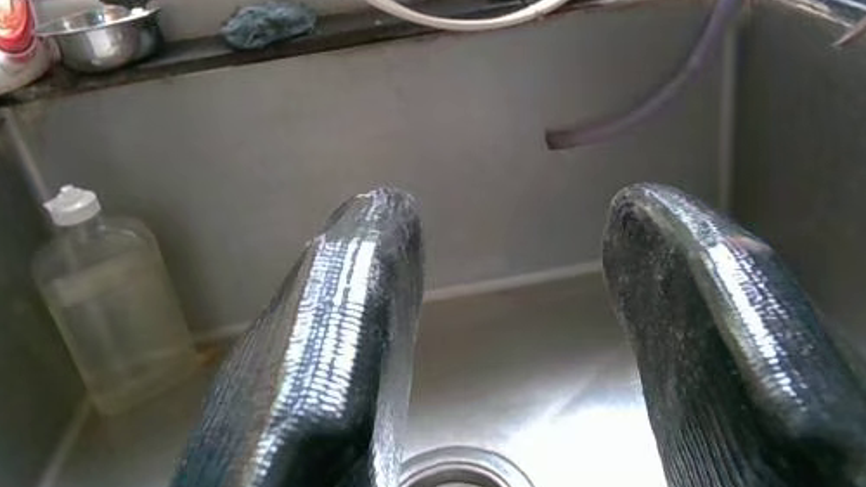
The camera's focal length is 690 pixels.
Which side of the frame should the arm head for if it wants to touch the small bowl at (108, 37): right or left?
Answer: left
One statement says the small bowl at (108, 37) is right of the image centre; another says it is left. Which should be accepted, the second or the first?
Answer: the second
